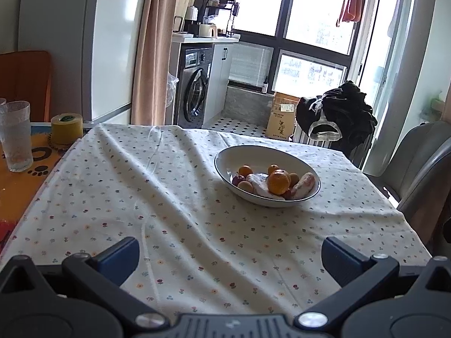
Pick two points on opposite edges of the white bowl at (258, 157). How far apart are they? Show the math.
Physical span ≈ 20.1 cm
Opposite edges: (214, 164), (319, 189)
Span in the image = √((319 − 214)² + (189 − 164)²) = 108 px
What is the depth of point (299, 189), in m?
0.494
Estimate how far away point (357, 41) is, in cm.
239.8
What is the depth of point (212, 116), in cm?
276.4
